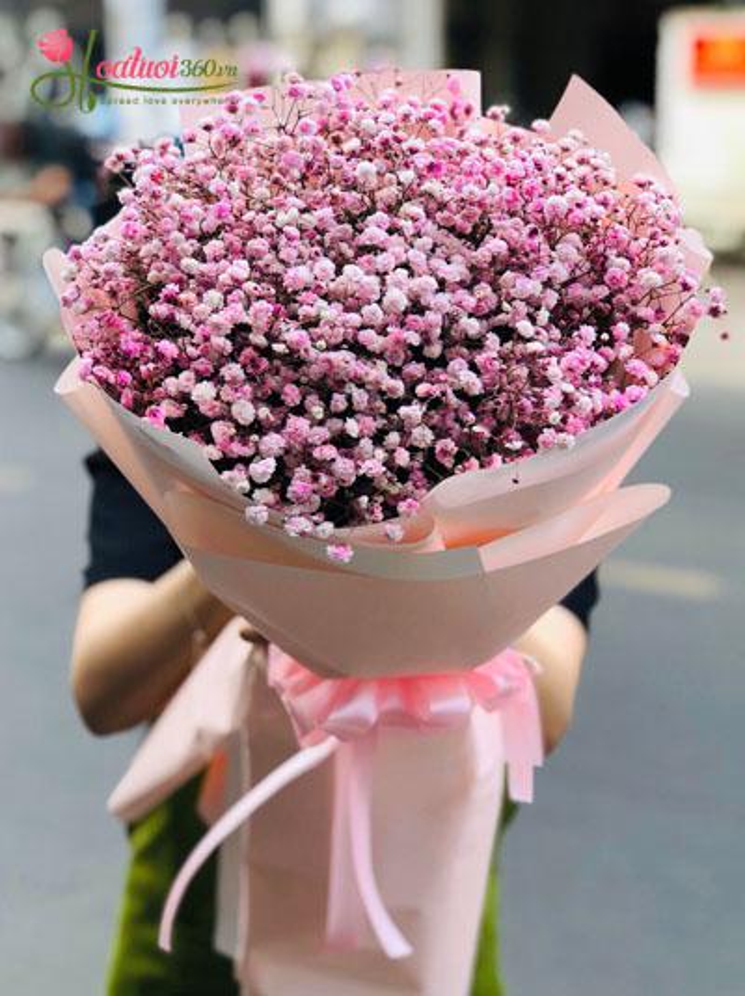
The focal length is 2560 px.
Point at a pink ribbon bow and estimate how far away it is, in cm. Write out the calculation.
Pixel: (352, 753)
Edges: (162, 942), (516, 652)
Span in the image = sqrt((516 - 162)**2 + (942 - 652)**2) = 458 px
Physical span ~ 29.4 cm
Depth = focal length * physical span / span in the image = 2560 * 29.4 / 458 = 164.3 cm
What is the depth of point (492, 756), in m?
1.72
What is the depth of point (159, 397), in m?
1.48
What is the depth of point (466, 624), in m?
1.53
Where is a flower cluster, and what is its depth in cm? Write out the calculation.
Pixel: (377, 293)
Edges: (64, 304), (717, 293)
Span in the image = sqrt((717 - 64)**2 + (304 - 293)**2) = 653 px
Physical span ~ 38.0 cm
Depth = focal length * physical span / span in the image = 2560 * 38.0 / 653 = 149.0 cm
